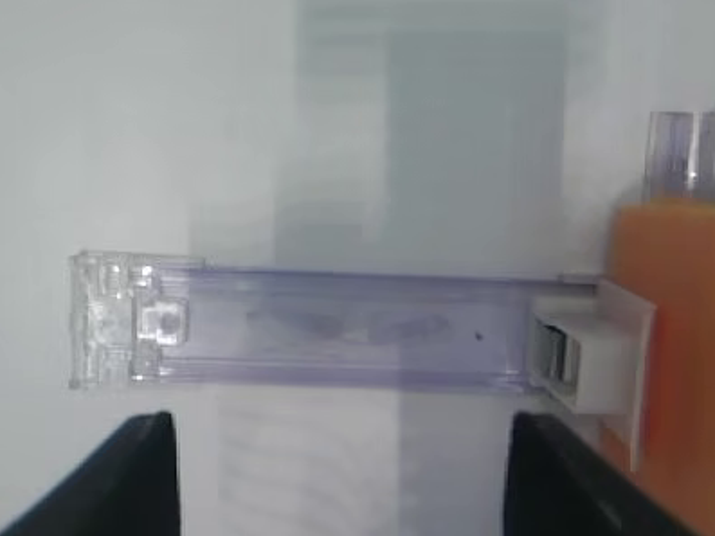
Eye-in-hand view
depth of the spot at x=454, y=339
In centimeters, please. 26.8
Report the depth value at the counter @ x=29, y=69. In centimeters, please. 24.7
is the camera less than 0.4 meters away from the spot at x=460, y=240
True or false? true
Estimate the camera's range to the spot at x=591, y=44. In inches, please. 10.1
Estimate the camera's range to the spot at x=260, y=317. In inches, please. 10.4
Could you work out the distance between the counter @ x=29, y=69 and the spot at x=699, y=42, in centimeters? 19.2
